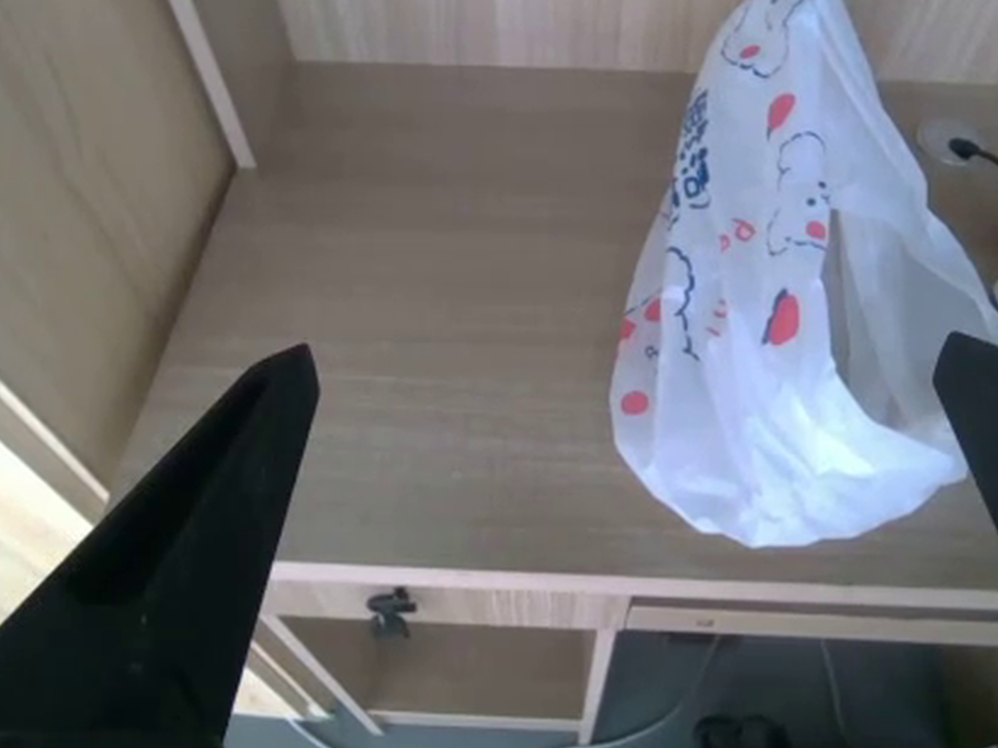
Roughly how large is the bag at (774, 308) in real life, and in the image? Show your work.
Physical size ~ 26.5 cm
Endpoints: (682, 134), (888, 520)
Size in pixels = sqrt((888 - 682)**2 + (520 - 134)**2) = 438 px
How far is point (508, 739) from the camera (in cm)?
107.5
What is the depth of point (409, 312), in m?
0.565
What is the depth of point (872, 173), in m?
0.548
